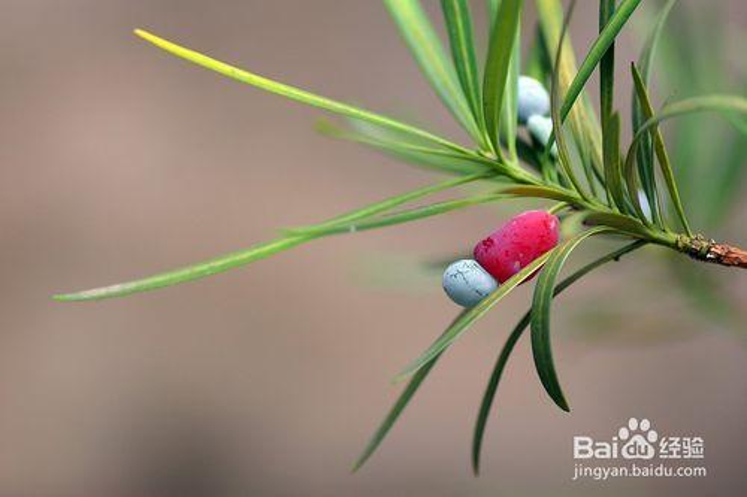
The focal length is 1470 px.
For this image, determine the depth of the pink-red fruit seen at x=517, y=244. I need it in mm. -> 208
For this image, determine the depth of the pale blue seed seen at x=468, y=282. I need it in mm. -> 210
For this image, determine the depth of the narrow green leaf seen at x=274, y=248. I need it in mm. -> 207
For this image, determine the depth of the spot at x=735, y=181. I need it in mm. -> 260
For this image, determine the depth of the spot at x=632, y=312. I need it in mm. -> 280
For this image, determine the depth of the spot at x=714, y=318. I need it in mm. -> 255
